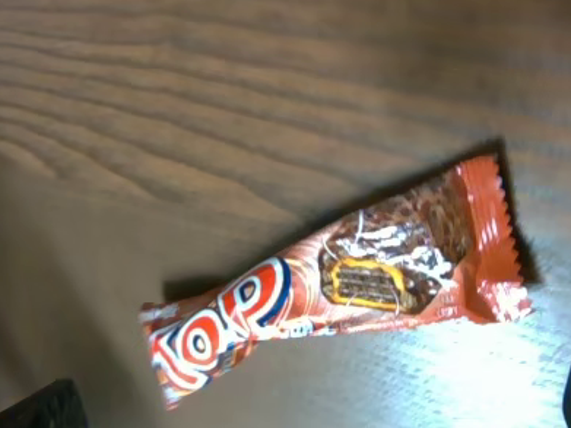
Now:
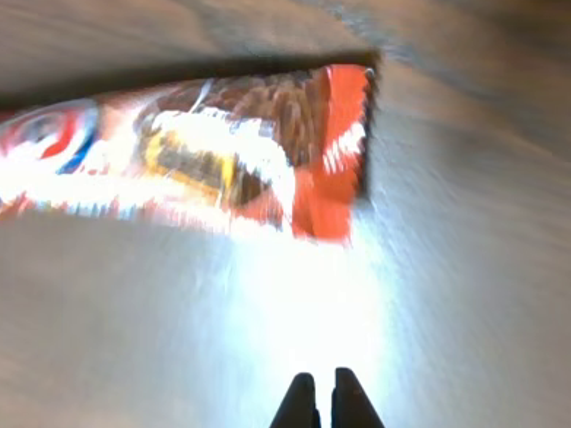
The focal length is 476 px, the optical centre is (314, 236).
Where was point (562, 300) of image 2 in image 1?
out of view
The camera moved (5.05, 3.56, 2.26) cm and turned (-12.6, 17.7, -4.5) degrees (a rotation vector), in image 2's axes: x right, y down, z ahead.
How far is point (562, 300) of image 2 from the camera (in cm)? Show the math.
Match in image 1: out of view, so can't triangulate
Depth by eye ≈ 14.6 cm
